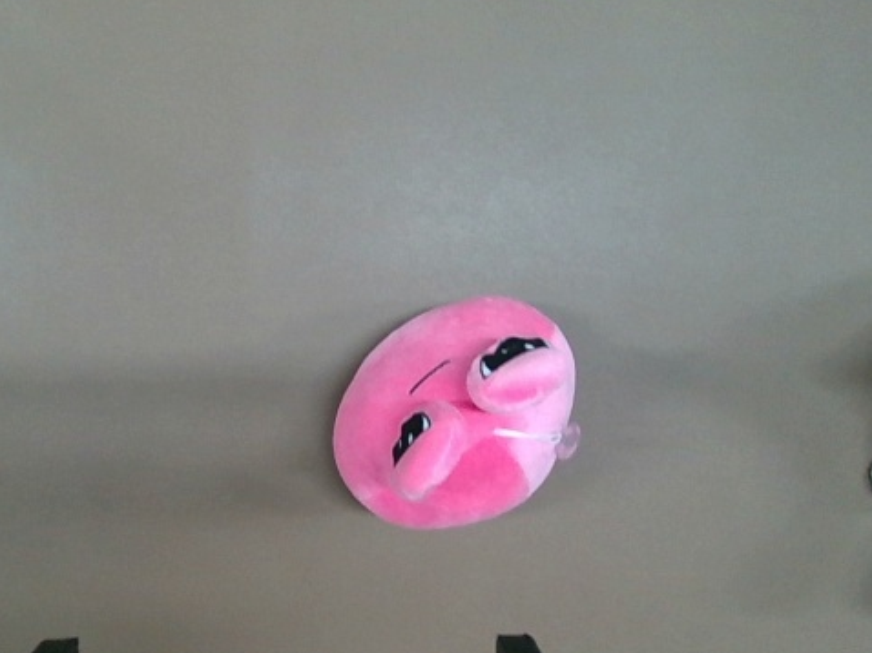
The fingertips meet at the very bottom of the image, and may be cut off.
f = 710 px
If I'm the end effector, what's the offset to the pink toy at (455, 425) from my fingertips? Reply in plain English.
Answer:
Roughly 8.3 centimeters right, 1.0 centimeters up and 25.2 centimeters forward.
